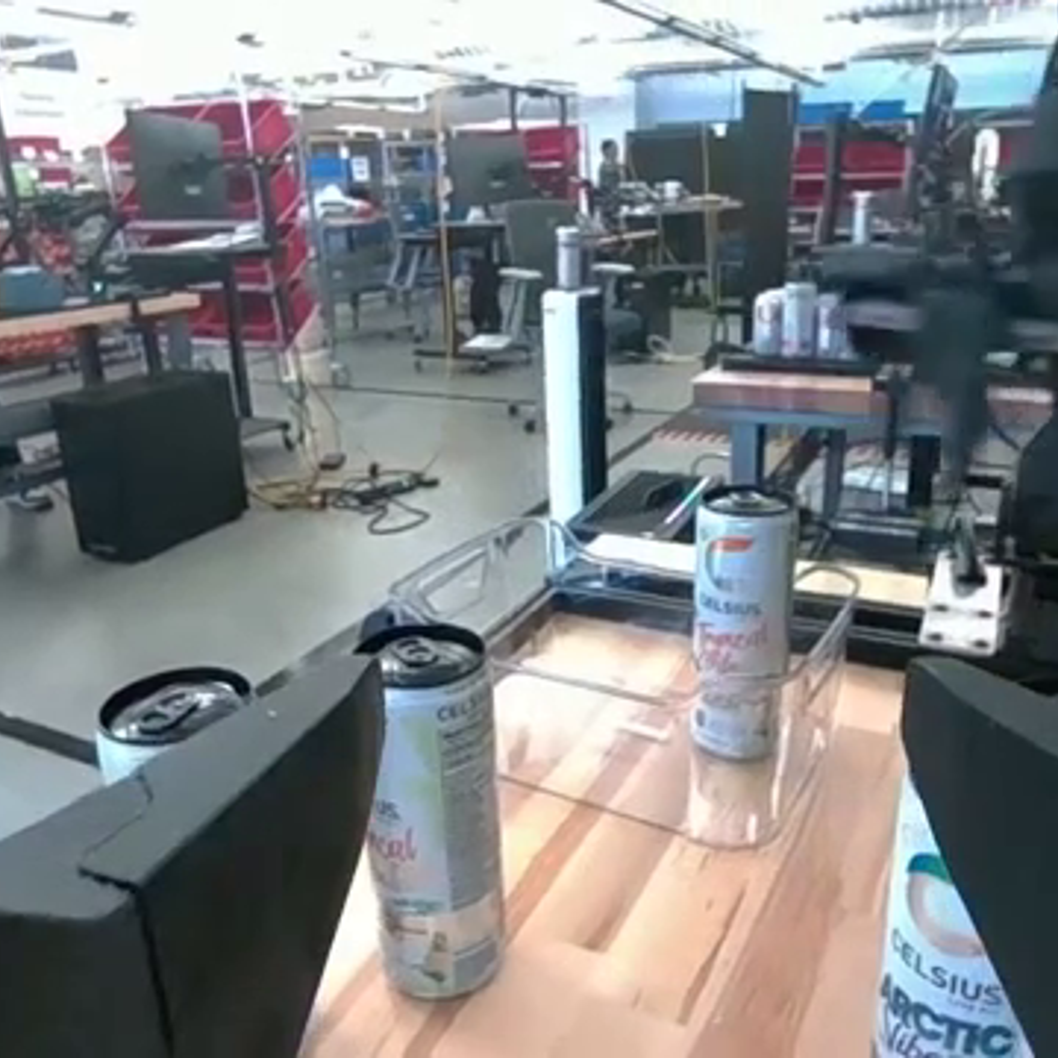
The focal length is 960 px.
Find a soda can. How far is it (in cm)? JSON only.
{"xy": [745, 518], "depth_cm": 48.1}
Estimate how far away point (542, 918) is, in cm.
45.5
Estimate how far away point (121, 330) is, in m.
3.769
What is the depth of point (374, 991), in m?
0.416
